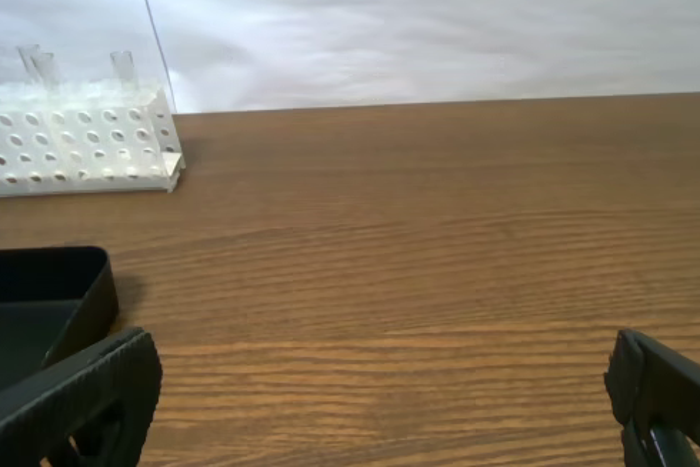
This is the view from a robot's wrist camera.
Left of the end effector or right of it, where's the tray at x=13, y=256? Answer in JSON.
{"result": "left"}
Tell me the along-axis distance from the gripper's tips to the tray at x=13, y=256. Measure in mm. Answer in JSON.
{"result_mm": 182}
